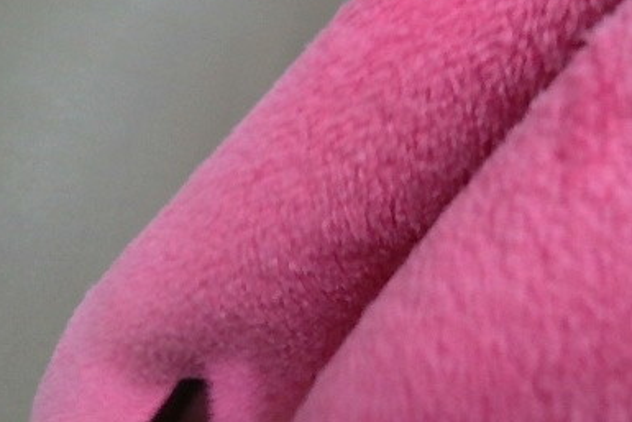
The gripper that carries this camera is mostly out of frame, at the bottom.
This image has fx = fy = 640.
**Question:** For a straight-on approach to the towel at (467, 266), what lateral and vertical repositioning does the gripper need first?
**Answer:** right: 0.9 in; up: 2.1 in

